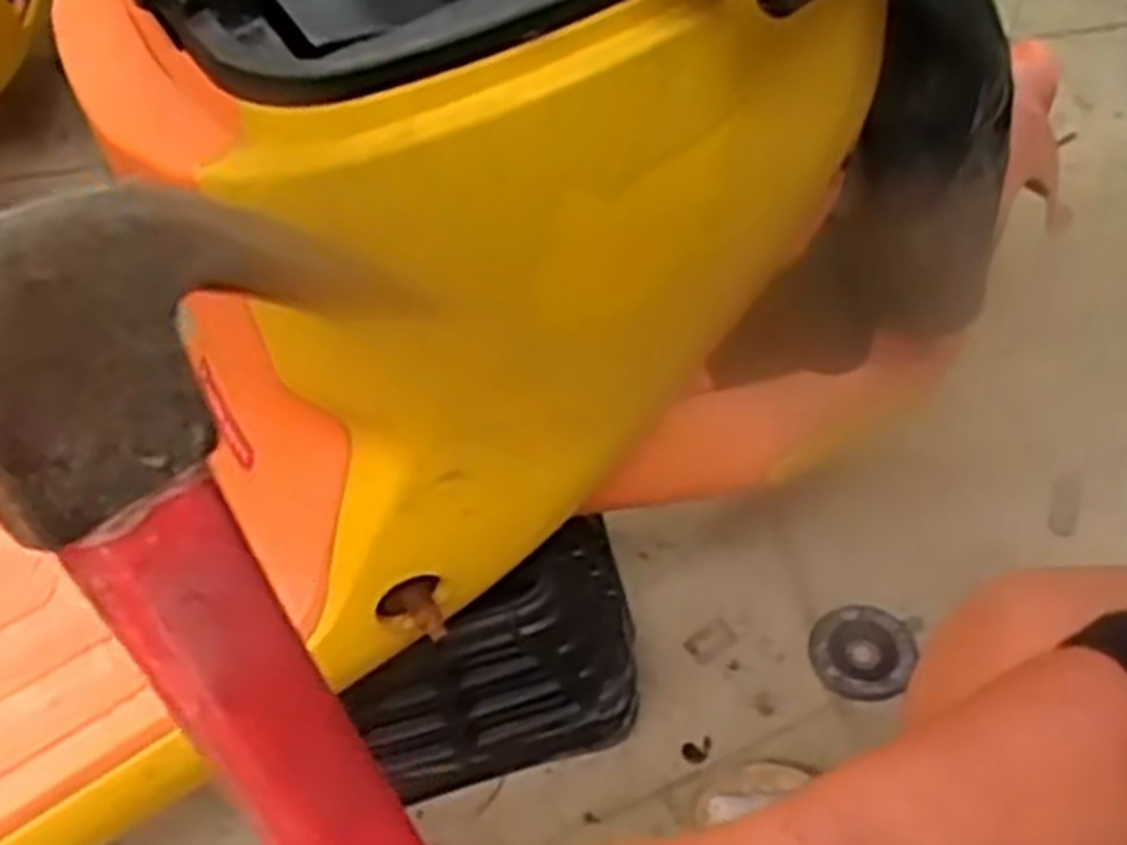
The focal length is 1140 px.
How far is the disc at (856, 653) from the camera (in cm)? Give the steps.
Edge pixels: (807, 652), (918, 652)
True size ≈ 9.7 cm
Size in pixels = 918 − 807 = 111 px
Depth = focal length × true size ÷ size in pixels = 1140 × 9.7 ÷ 111 = 99.6 cm
